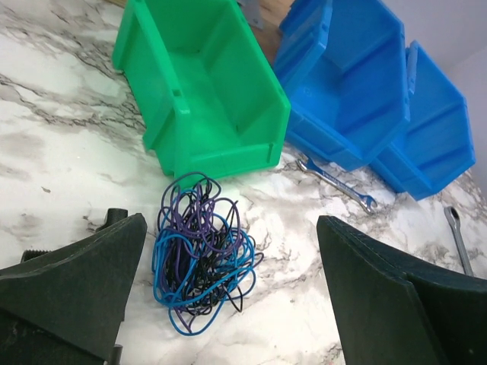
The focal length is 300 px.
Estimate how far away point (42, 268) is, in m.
0.080
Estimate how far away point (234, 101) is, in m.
0.329
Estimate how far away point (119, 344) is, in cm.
20.0
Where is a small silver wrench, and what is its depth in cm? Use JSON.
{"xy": [367, 203], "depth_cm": 42.7}
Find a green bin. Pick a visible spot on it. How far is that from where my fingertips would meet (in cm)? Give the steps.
Where the fingertips would meet: at (232, 223), depth ≈ 14.9 cm
Green bin: at (214, 103), depth ≈ 33.9 cm
Ahead = object depth - fingertip depth = 33.9 - 14.9 = 19.0 cm
Right of the fingertips ≈ -2.9 cm
Down from the fingertips ≈ -11.3 cm
Straight-line distance = sqrt(ahead^2 + right^2 + down^2) = sqrt(19.0^2 + (-2.9)^2 + (-11.3)^2) = 22.3 cm
